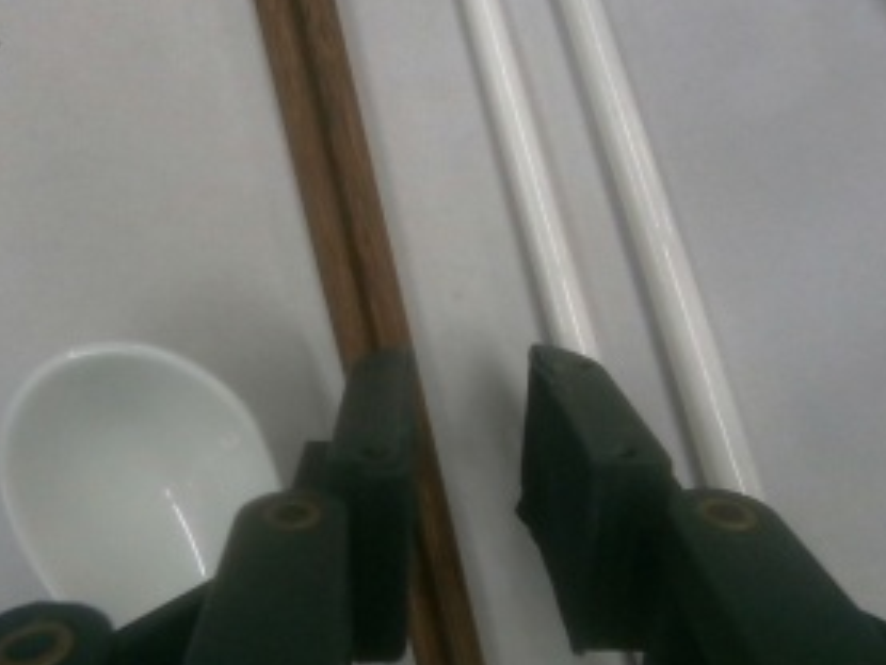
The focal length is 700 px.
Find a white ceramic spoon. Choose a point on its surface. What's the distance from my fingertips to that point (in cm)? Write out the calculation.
Where the fingertips would meet: at (463, 396), depth ≈ 11.2 cm
White ceramic spoon: at (132, 452), depth ≈ 10.7 cm
Ahead = object depth − fingertip depth = 10.7 − 11.2 = -0.5 cm
Right of the fingertips ≈ -5.1 cm
Down from the fingertips ≈ 0.8 cm
Total distance = √(ahead² + right² + down²) = √((-0.5)² + (-5.1)² + 0.8²) = 5.2 cm
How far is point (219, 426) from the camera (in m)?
0.10
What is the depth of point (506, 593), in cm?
12.0
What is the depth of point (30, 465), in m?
0.10
